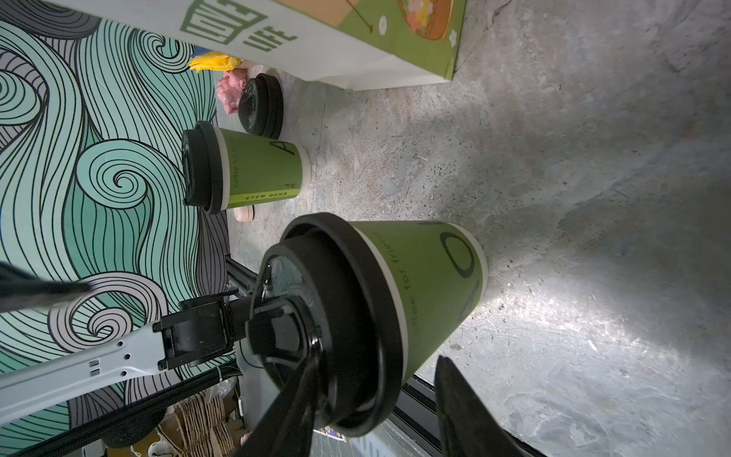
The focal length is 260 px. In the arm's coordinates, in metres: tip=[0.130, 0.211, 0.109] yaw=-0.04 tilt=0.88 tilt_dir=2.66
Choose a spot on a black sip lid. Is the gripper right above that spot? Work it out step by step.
Black sip lid: pixel (201, 151)
Spot straight below the gripper: (373, 371)
Error right in the image ≈ -0.227 m
Error up in the image ≈ 0.096 m
Image right, in the arm's axes = (cos(yaw), sin(yaw)) = (cos(-0.04), sin(-0.04)) = (0.999, -0.040)
Image up, in the arm's axes = (-sin(yaw), cos(yaw)) = (0.040, 0.999)
Move = error right · image right + error up · image up = -0.227 · (0.999, -0.040) + 0.096 · (0.040, 0.999) = (-0.223, 0.105) m
Target = tip + move = (0.130, 0.211) + (-0.223, 0.105) = (-0.093, 0.316) m
Distance to move = √((-0.223)² + 0.105²) = 0.246 m
Lined up (within 0.02 m)? 0.246 ≥ 0.02, so no
